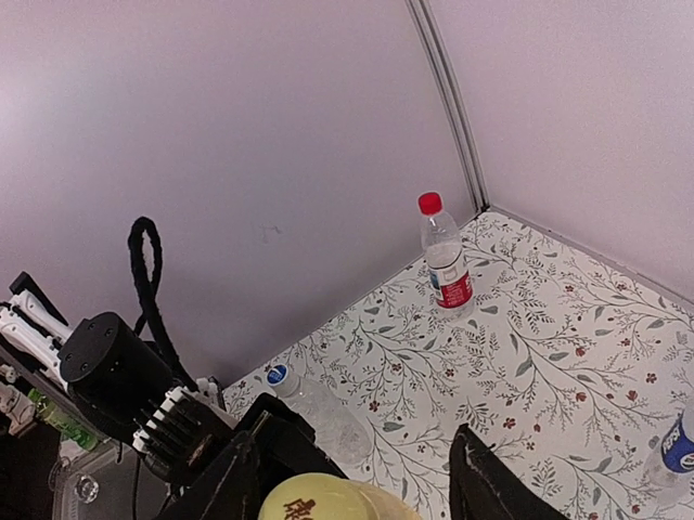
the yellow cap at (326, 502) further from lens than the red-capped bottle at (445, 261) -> Nope
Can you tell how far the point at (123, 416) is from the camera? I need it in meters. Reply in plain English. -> Estimated at 0.185 m.
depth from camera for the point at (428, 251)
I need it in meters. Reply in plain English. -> It's 0.530 m away.
